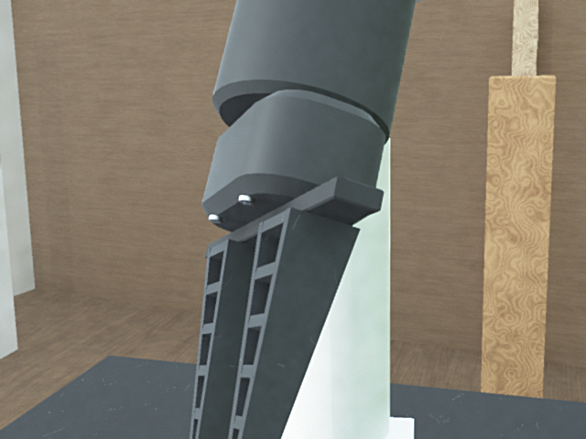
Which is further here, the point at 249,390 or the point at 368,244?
the point at 368,244

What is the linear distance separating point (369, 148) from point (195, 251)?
4.212 metres

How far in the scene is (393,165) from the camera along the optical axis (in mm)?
3818

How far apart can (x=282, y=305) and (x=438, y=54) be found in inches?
139.66

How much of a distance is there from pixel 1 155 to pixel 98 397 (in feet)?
12.442

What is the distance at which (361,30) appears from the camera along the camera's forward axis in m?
0.251

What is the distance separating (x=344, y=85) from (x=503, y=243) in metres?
1.853

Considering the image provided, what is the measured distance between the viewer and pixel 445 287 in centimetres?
381.3

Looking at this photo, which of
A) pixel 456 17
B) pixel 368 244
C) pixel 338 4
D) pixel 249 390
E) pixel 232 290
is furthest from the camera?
pixel 456 17

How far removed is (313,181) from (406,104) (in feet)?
11.738

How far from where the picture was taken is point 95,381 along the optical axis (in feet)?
4.154

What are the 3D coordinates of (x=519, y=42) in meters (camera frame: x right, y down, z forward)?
(0.910, -0.712, 3.313)

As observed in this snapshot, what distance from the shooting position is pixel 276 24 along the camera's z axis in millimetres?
250

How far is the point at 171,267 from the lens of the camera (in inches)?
177.32

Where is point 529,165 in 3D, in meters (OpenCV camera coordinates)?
(0.566, -0.128, 1.973)

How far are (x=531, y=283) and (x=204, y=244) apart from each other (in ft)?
8.456

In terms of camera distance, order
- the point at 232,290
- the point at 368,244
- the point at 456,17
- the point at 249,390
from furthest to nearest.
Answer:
the point at 456,17 → the point at 368,244 → the point at 232,290 → the point at 249,390

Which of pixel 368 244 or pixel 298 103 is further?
pixel 368 244

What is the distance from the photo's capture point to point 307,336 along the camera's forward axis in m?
0.222

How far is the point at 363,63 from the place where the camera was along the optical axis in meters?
0.250

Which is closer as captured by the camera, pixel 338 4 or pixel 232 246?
pixel 338 4

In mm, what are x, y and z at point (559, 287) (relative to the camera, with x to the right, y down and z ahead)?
(1157, 296, 3576)

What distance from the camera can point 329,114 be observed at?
235mm
